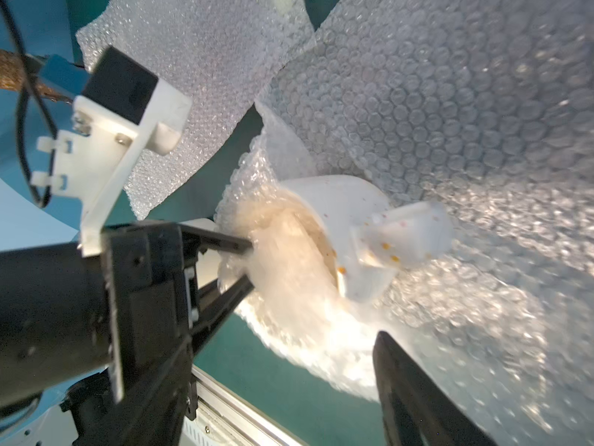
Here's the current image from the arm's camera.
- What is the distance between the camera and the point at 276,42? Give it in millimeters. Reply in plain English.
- It's roughly 221 mm from the lens.
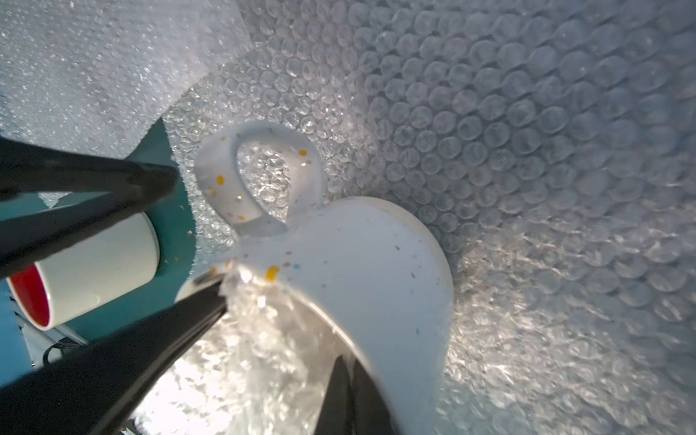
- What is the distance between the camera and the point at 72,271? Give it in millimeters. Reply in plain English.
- It's roughly 212 mm from the lens.
